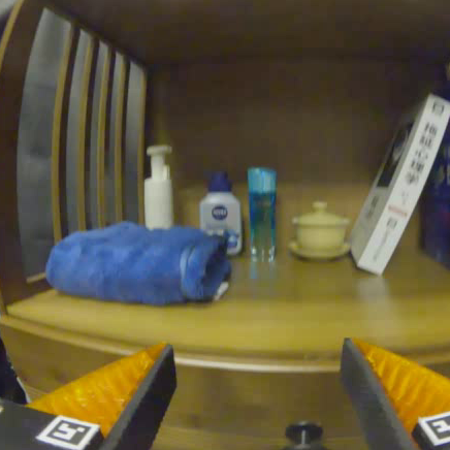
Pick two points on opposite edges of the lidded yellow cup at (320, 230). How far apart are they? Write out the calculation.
Real span: about 7.2 cm
Edges: (296, 229), (349, 233)
Span in pixels = sqrt((349 - 296)^2 + (233 - 229)^2) = 53 px
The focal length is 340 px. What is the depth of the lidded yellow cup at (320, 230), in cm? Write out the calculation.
Distance = focal length * real span / span in pixels = 340 * 7.2 / 53 = 46.2 cm
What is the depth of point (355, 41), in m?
0.429
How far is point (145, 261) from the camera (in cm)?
27.4
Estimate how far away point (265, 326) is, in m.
0.248
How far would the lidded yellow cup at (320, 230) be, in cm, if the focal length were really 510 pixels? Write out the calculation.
Distance = focal length * real span / span in pixels = 510 * 7.2 / 53 = 69.3 cm
